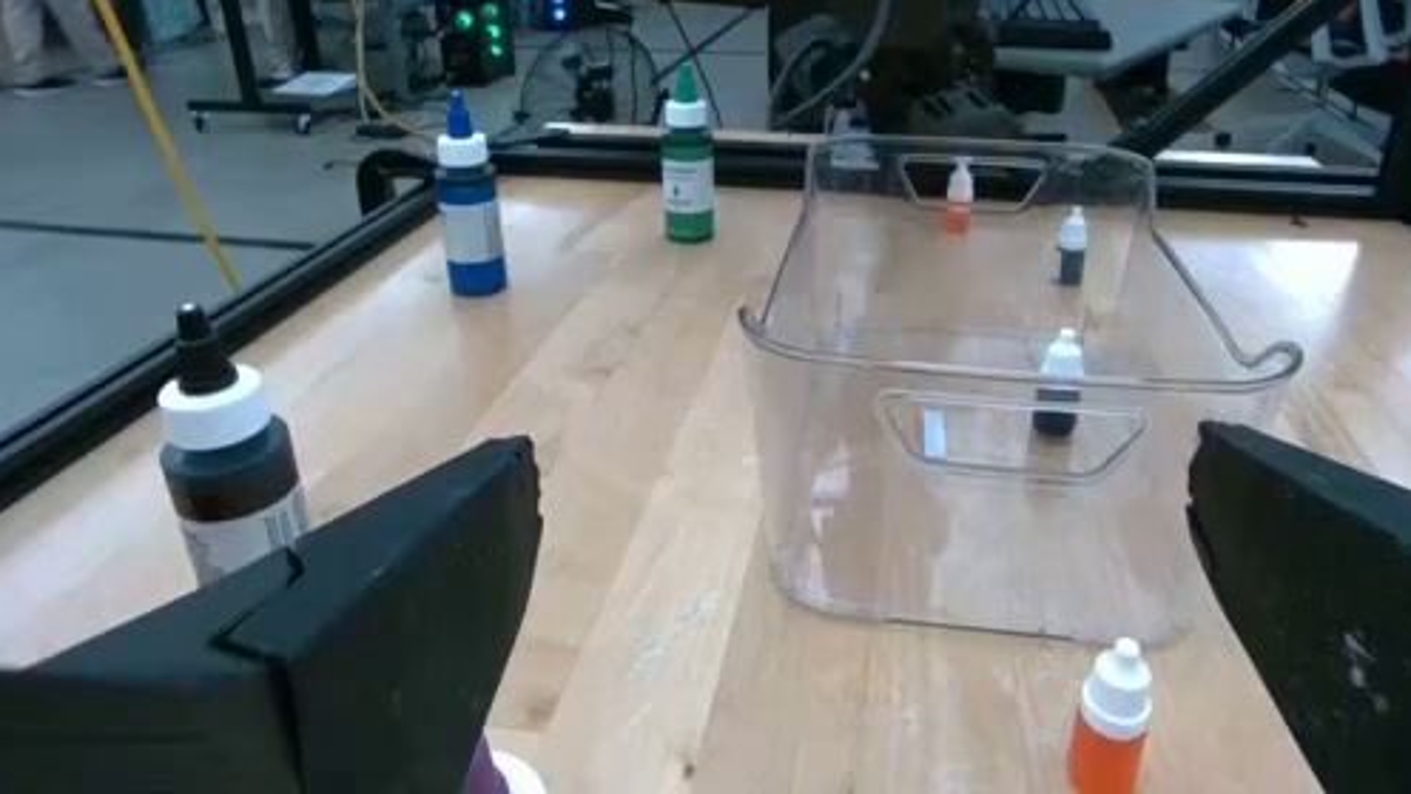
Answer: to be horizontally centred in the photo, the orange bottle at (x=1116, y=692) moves left.
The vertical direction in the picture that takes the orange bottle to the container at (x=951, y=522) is up.
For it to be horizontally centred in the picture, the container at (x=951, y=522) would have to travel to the left.
